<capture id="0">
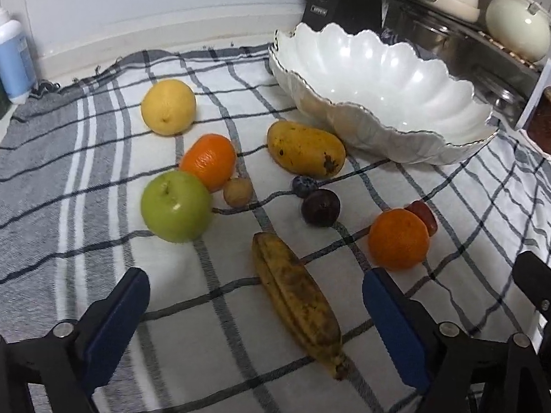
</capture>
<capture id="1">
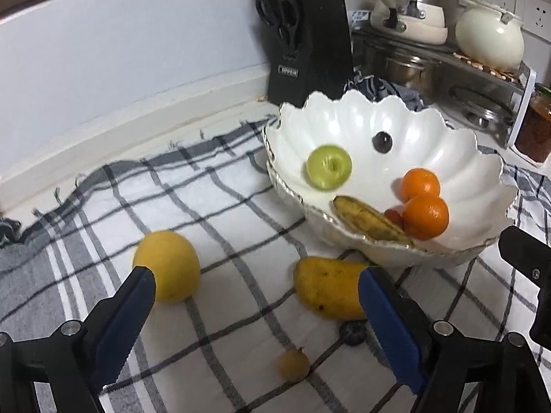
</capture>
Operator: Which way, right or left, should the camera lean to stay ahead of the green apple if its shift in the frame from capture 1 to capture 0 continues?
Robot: left
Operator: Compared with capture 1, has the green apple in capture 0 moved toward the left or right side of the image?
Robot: left
